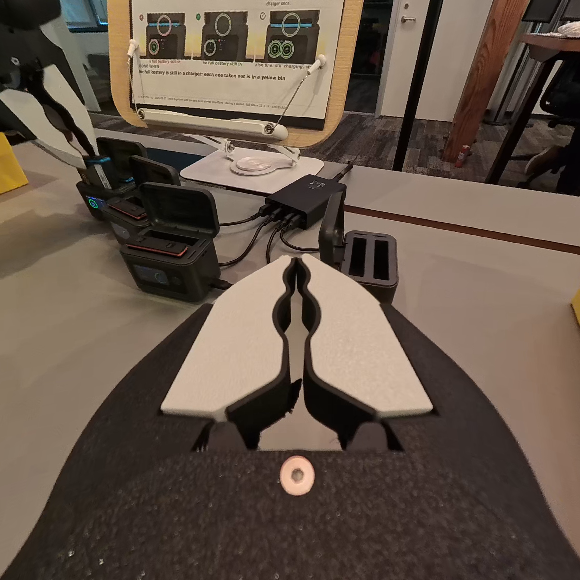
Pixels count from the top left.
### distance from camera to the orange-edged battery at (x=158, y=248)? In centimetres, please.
24.8 centimetres from the camera.

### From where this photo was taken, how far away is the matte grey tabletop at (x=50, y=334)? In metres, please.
Somewhere near 0.253 metres.

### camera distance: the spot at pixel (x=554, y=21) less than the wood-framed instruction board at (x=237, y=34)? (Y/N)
N

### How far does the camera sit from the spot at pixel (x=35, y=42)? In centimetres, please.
Roughly 26.1 centimetres.

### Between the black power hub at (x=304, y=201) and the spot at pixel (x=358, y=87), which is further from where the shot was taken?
The spot at pixel (x=358, y=87) is the more distant one.

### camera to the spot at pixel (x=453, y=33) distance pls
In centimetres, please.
Maybe 267.4 centimetres.

